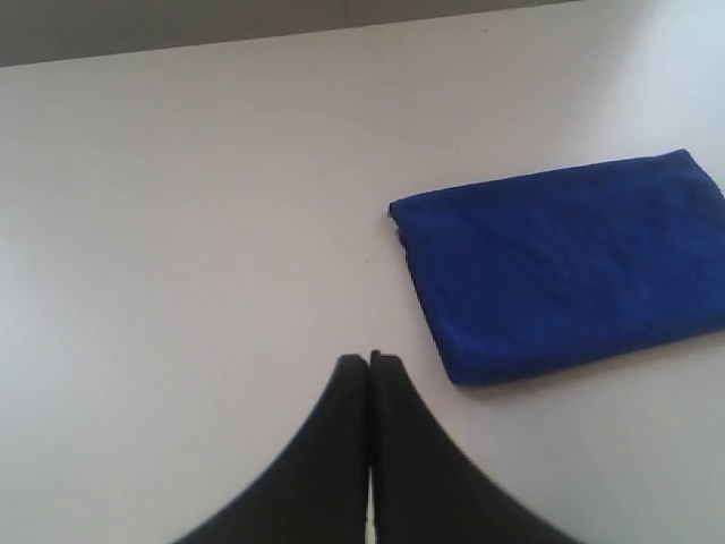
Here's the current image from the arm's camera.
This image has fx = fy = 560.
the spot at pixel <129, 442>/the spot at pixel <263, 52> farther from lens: the spot at pixel <263, 52>
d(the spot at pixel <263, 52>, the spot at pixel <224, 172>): 20 centimeters
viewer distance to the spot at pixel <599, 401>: 40 centimeters
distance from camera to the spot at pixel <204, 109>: 59 centimeters
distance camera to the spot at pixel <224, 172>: 53 centimeters
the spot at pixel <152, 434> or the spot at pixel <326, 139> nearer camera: the spot at pixel <152, 434>
